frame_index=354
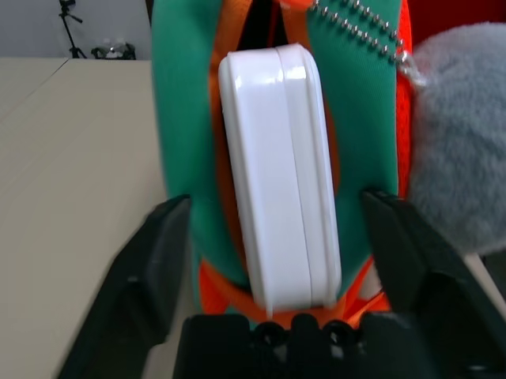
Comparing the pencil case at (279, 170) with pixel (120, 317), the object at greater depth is the pencil case at (279, 170).
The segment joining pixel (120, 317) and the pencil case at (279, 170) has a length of 2.5 in.
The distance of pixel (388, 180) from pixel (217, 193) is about 2.5 in.
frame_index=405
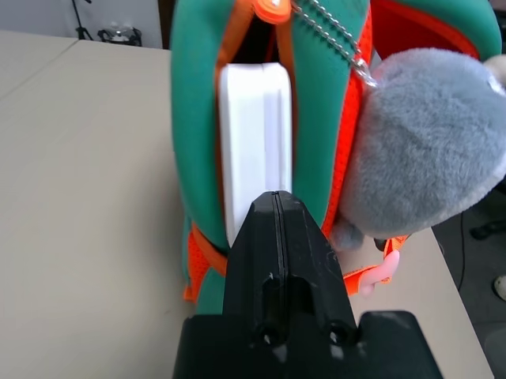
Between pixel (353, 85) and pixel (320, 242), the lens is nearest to pixel (320, 242).
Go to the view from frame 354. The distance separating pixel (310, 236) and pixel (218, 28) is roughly 3.1 in.
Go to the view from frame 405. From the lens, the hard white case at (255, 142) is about 5.1 in away.
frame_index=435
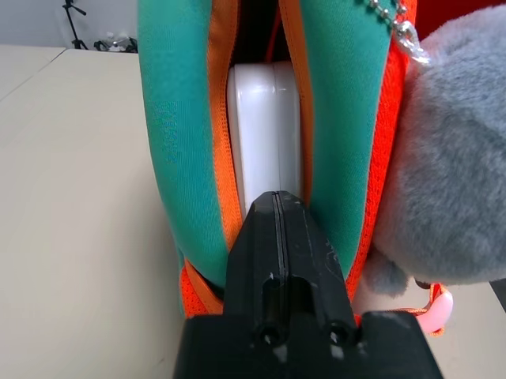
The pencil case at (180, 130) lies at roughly 3.7 in from the camera.
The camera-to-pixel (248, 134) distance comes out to 4.2 in.
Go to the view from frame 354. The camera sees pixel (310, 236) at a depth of 4.3 in.
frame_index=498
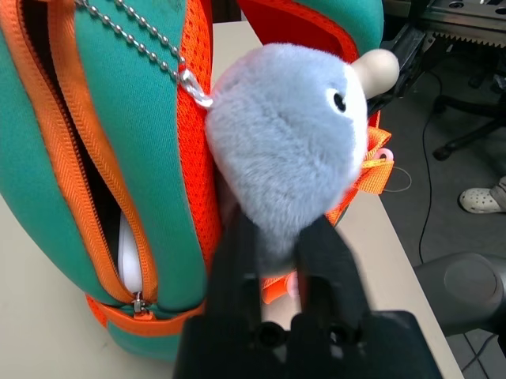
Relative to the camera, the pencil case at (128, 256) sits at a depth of 5.3 in.
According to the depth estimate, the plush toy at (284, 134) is 3.9 in from the camera.
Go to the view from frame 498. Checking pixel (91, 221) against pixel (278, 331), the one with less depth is pixel (278, 331).
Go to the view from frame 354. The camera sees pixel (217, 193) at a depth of 4.9 in.
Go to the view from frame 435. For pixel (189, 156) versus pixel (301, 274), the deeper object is pixel (189, 156).
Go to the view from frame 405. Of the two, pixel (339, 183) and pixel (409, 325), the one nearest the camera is pixel (409, 325).
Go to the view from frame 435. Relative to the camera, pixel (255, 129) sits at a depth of 4.1 in.
